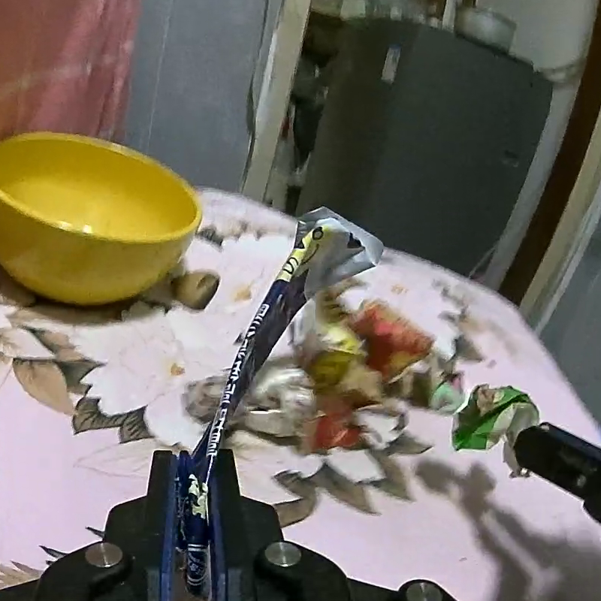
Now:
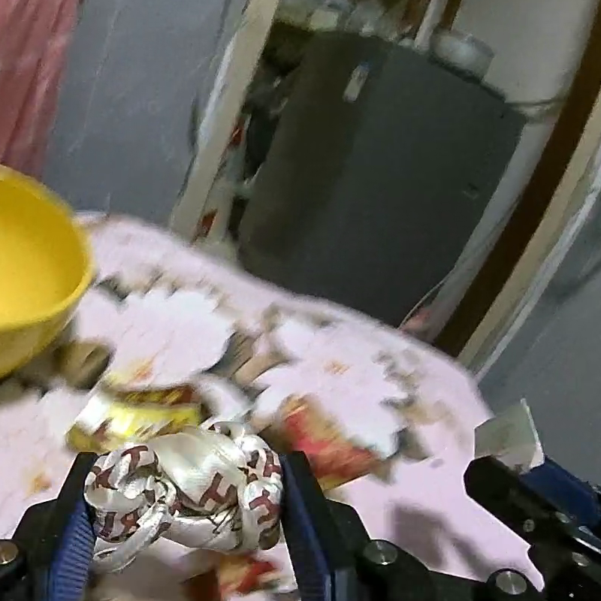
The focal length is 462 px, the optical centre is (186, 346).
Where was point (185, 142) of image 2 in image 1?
[244, 127]
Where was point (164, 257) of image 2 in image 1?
[247, 213]
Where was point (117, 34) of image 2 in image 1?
[172, 36]
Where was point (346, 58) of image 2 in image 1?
[379, 43]
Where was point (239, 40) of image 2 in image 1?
[280, 33]
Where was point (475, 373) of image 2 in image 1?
[532, 326]
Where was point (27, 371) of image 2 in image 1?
[152, 295]
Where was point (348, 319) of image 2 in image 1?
[406, 260]
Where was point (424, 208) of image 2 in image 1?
[468, 179]
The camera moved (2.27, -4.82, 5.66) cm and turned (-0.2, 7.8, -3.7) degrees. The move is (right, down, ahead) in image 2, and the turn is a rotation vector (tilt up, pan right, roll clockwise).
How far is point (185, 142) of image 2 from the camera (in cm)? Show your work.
Same point in image 1: (244, 127)
Lens distortion: too large to triangulate
Estimated depth ≈ 60.3 cm
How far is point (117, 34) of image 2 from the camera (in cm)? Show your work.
Same point in image 1: (172, 36)
Lens distortion: too large to triangulate
Estimated depth ≈ 49.6 cm
